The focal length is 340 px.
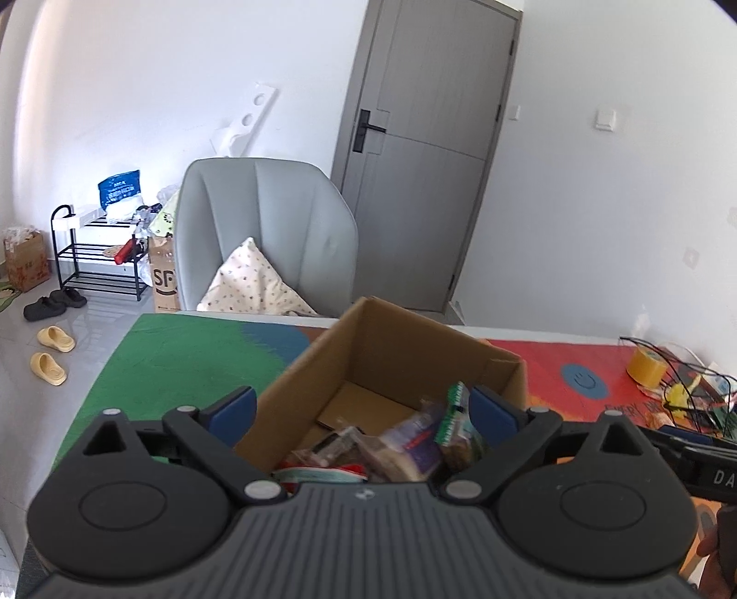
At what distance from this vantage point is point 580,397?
41.0cm

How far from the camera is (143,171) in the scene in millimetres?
1485

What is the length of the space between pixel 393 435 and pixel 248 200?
695 mm

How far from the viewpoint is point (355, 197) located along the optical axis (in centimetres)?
178.4

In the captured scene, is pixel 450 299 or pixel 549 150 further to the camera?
pixel 450 299

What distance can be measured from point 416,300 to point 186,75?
6.242 feet

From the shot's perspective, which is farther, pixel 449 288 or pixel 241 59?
pixel 449 288

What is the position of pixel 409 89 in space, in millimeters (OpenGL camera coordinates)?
(238, 1145, -1526)

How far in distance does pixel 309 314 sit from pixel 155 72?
162.3 cm

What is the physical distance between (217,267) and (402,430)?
607mm

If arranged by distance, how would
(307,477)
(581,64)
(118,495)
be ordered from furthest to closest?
(581,64) → (307,477) → (118,495)

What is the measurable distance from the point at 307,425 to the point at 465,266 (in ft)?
6.262

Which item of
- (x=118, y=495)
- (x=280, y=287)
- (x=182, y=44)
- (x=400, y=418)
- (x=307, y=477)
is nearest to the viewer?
(x=118, y=495)

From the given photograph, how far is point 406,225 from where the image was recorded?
190.8 cm

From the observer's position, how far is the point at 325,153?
1.638m

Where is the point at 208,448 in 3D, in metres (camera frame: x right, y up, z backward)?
(-0.038, -0.034, -0.072)

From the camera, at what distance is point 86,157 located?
1.352m

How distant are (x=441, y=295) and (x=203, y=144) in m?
1.670

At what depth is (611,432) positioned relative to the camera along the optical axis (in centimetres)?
7.7

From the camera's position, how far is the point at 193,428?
82 mm

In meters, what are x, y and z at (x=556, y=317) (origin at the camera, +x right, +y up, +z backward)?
(0.775, -0.035, -1.236)

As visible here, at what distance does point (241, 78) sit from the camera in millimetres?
1361

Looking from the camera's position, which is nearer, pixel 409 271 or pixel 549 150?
pixel 549 150
